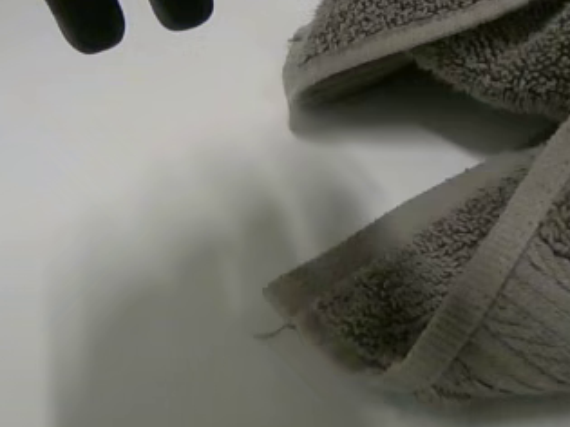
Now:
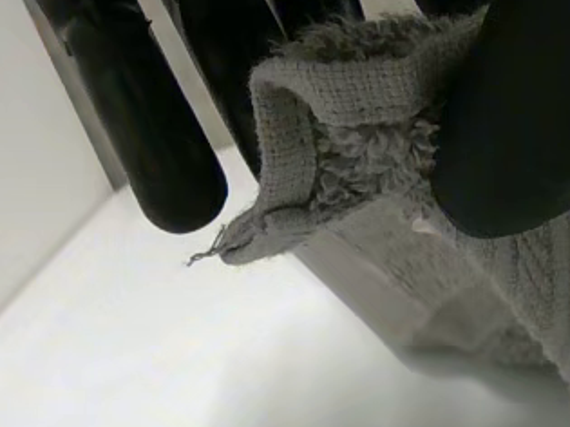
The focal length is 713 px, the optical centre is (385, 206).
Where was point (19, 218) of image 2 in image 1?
out of view
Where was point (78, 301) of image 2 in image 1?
out of view
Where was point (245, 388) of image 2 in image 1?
out of view
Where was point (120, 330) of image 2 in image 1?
out of view
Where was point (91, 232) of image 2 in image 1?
out of view
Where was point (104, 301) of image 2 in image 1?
out of view
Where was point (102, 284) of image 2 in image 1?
out of view
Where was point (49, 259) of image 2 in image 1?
out of view
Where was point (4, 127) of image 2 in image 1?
out of view
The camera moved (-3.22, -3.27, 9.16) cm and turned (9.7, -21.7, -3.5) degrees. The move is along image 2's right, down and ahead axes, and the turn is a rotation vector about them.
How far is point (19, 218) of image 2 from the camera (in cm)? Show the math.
In image 1: out of view, so can't triangulate
Estimated depth ≈ 51.9 cm
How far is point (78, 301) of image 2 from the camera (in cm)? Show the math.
In image 1: out of view, so can't triangulate
Estimated depth ≈ 42.9 cm
